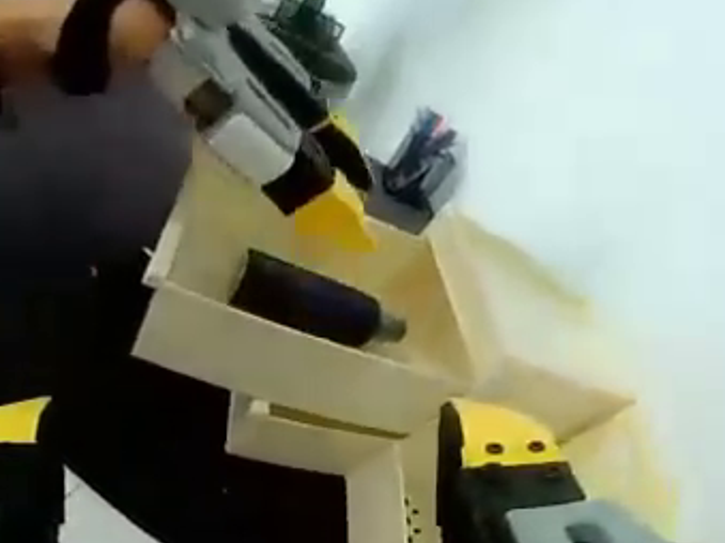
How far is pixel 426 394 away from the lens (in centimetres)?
23.2

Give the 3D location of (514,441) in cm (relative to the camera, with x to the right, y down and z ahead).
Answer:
(3.7, 4.0, 9.7)

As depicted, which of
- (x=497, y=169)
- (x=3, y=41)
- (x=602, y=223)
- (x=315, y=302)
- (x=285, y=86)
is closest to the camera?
(x=3, y=41)

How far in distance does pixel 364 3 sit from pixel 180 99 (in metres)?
1.665

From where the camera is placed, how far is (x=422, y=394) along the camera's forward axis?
231 mm

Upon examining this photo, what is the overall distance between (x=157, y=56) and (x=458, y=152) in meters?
0.669

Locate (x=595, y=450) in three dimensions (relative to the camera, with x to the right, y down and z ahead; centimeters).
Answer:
(16.7, 12.6, 26.9)

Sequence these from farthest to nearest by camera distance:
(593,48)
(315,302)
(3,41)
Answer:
(593,48), (315,302), (3,41)

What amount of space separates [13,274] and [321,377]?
0.202 m

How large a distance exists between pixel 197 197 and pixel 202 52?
11.0 centimetres

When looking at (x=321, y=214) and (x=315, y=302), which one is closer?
(x=321, y=214)

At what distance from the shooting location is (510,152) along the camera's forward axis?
0.634m

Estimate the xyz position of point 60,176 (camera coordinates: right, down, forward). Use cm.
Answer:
(-24.3, -7.3, 30.5)

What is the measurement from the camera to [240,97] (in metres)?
0.151

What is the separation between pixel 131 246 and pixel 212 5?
0.228 metres

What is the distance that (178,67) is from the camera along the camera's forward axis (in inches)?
5.43

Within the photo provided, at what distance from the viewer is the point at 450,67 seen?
2.802 feet

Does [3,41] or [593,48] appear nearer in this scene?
[3,41]

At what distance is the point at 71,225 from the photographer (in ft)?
0.925

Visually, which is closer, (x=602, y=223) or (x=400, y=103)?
(x=602, y=223)

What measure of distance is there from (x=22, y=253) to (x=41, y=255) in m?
0.014

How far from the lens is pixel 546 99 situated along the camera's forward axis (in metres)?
0.588

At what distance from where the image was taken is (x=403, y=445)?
10.32 inches
